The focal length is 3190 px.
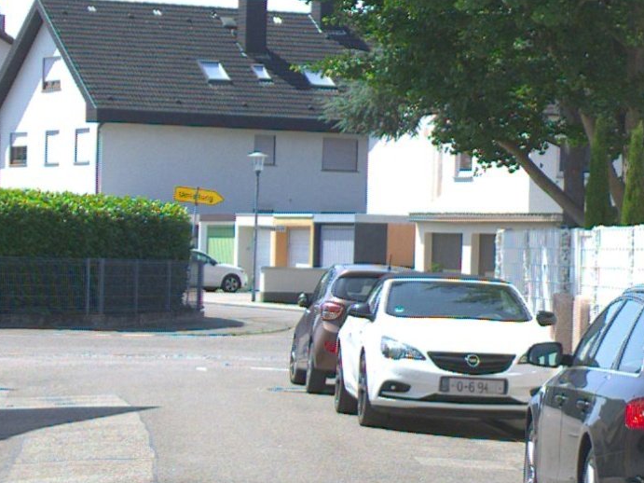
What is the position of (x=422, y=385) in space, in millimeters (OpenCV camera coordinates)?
(905, 1289, 28731)

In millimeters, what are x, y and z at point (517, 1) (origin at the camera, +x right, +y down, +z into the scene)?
(2301, -2797, 37532)

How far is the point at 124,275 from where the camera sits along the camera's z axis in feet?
201

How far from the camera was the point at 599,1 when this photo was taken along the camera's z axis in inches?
1499

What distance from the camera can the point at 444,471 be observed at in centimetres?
2320

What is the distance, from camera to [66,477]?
22.1 metres

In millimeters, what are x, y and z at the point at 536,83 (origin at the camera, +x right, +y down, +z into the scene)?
(2705, -1976, 40299)

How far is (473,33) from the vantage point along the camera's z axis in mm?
41214

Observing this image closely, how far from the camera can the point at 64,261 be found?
5962cm

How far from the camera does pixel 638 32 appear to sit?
4318 centimetres

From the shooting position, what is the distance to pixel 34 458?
24.1 meters

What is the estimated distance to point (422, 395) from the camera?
95.2ft

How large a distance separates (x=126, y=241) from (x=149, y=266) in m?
1.08
